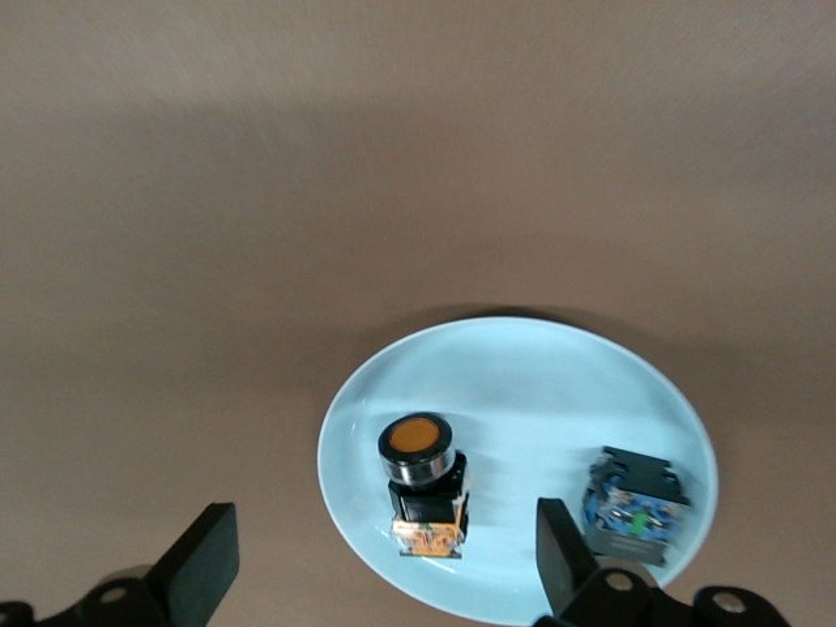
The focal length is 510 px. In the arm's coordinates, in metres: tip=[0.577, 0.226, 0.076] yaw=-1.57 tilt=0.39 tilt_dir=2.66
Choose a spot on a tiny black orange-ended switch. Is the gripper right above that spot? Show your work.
Tiny black orange-ended switch: at (425, 469)
Spot straight below the gripper: (433, 376)
Offset right in the picture ≈ 0.001 m
Offset up in the picture ≈ -0.028 m
Picture right, in the arm's axes = (cos(yaw), sin(yaw)) = (cos(-1.57), sin(-1.57)) = (0.001, -1.000)
Picture up, in the arm's axes = (-sin(yaw), cos(yaw)) = (1.000, 0.001)
Move = offset right * picture right + offset up * picture up = 0.001 * (0.001, -1.000) + (-0.028) * (1.000, 0.001) = (-0.028, -0.001) m
New position = tip + move = (0.577, 0.226) + (-0.028, -0.001) = (0.549, 0.225) m
Length of the move = sqrt((-0.028)^2 + (-0.001)^2) = 0.028 m
Lined up (within 0.02 m)? 0.028 >= 0.02, so no
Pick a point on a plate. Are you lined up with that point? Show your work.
Plate: at (532, 392)
Spot straight below the gripper: (433, 376)
Offset right in the picture ≈ 0.046 m
Offset up in the picture ≈ -0.004 m
Picture right, in the arm's axes = (cos(yaw), sin(yaw)) = (cos(-1.57), sin(-1.57)) = (0.001, -1.000)
Picture up, in the arm's axes = (-sin(yaw), cos(yaw)) = (1.000, 0.001)
Move = offset right * picture right + offset up * picture up = 0.046 * (0.001, -1.000) + (-0.004) * (1.000, 0.001) = (-0.004, -0.046) m
New position = tip + move = (0.577, 0.226) + (-0.004, -0.046) = (0.573, 0.180) m
Length of the move = sqrt((-0.004)^2 + (-0.046)^2) = 0.046 m
Lined up (within 0.02 m)? 0.046 >= 0.02, so no
